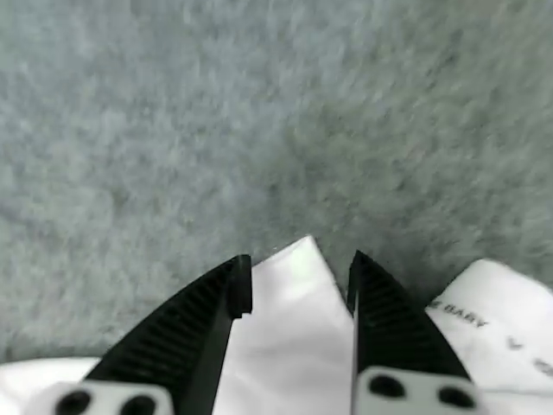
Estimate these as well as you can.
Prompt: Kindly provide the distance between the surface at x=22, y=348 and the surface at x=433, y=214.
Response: approx 15.5 cm

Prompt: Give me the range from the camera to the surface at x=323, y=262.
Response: About 14.4 cm from the camera.

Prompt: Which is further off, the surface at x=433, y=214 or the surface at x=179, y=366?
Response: The farther one is the surface at x=433, y=214.

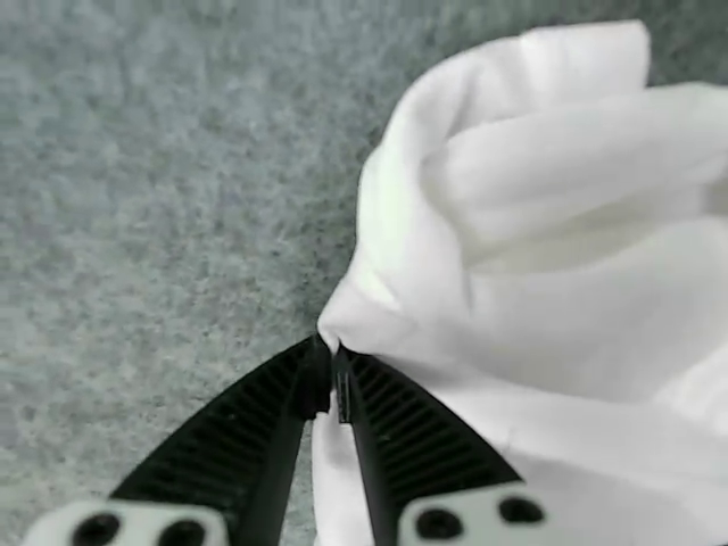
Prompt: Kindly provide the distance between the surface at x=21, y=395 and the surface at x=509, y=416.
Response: approx 12.2 cm

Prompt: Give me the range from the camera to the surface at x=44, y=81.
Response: About 9.3 cm from the camera.

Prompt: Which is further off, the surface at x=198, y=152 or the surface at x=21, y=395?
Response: The farther one is the surface at x=21, y=395.

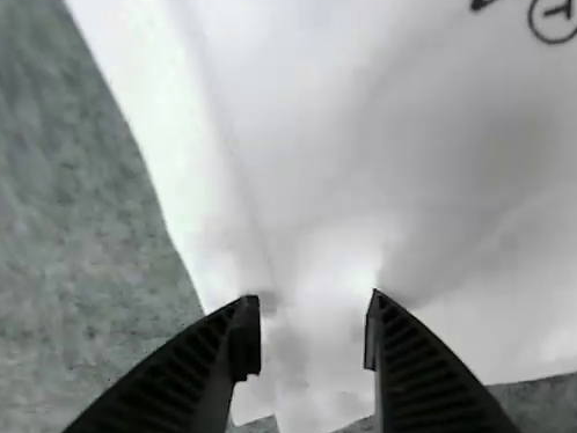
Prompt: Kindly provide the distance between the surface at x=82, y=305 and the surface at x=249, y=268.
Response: approx 4.5 cm

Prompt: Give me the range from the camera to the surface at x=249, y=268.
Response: About 13.4 cm from the camera.

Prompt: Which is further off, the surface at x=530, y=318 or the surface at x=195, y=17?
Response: The farther one is the surface at x=530, y=318.

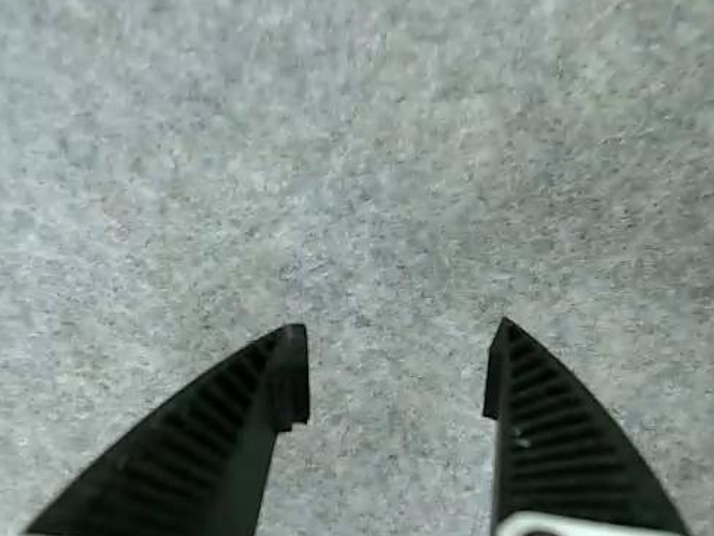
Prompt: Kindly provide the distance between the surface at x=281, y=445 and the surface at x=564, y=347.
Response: approx 8.6 cm

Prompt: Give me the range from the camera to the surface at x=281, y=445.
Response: About 20.0 cm from the camera.

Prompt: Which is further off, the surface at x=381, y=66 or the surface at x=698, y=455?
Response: The farther one is the surface at x=698, y=455.

